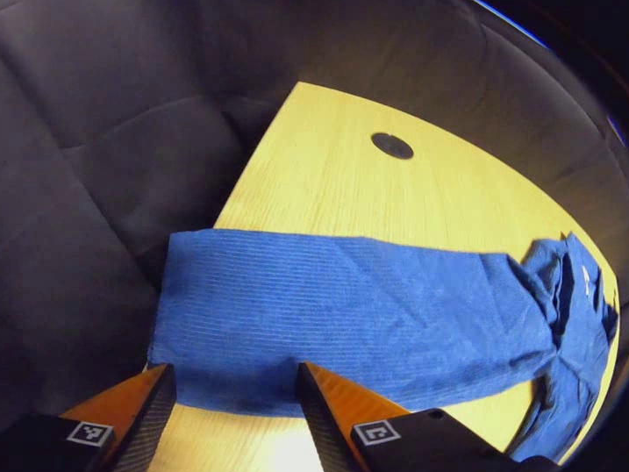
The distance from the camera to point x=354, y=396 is 0.10 meters.
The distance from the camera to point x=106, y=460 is 0.04 meters.
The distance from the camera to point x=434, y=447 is 0.06 meters.
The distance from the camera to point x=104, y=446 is 0.04 meters.
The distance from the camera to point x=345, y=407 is 0.09 meters.
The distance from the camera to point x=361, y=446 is 0.06 meters.
